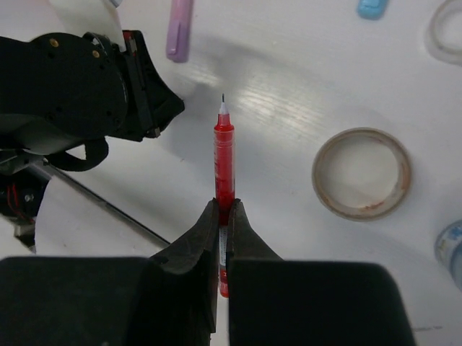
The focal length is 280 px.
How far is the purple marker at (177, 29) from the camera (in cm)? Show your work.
Actual size ≈ 2.5 cm
Endpoints: (168, 29), (189, 31)
Size in the image = √((189 − 168)² + (31 − 29)²) = 21 px
Distance = focal length × actual size / size in the image = 280 × 2.5 / 21 = 33.3 cm
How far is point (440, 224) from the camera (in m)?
0.270
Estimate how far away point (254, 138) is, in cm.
33.0
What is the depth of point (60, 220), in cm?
43.7
